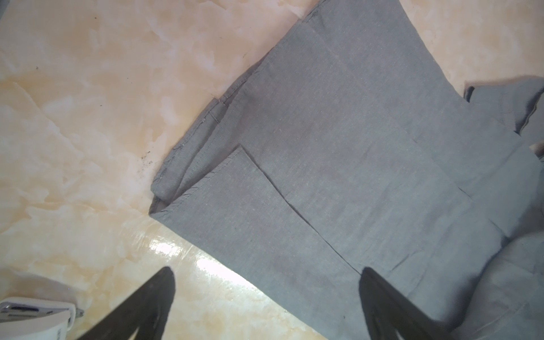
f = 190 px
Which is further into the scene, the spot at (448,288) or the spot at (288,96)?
the spot at (448,288)
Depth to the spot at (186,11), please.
around 7.1 inches
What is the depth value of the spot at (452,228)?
around 10.1 inches
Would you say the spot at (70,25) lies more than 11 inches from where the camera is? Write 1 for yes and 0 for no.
0
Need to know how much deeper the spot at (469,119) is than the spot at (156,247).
around 2.5 inches
